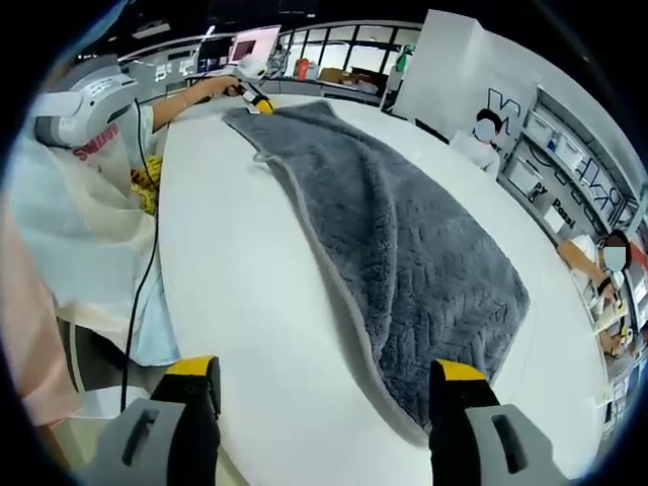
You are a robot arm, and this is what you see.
Input: Is it the towel @ column 405, row 253 or the surface at column 183, row 380 that's farther from the camera?
Output: towel @ column 405, row 253
Input: Estimate how far from the lens the surface at column 211, row 136 is. (in meters) Roughly is fine.
Output: 0.34
Input: How far do you reckon the towel @ column 405, row 253 is from the surface at column 153, row 331, in meters? Roughly is fine.
Output: 0.45
Input: What's the distance to the surface at column 322, row 330 from the camera position, in meters? Roughly is fine.
Output: 0.15
Input: What's the depth to the surface at column 424, row 429, in meters? Roughly is fine.
Output: 0.11
Input: Range to the surface at column 153, row 331, in meters? Roughly is fine.
Output: 0.29
